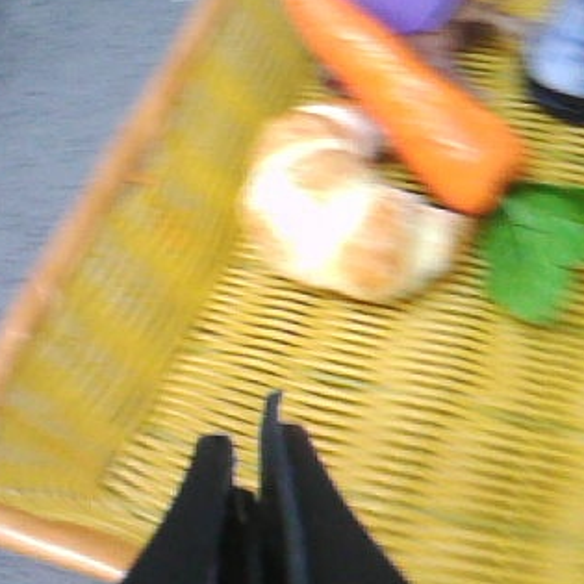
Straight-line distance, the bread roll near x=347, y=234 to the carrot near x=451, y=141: 0.063 m.
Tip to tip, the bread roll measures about 0.090 m.
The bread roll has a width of 0.053 m.
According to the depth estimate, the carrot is 0.366 m from the camera.
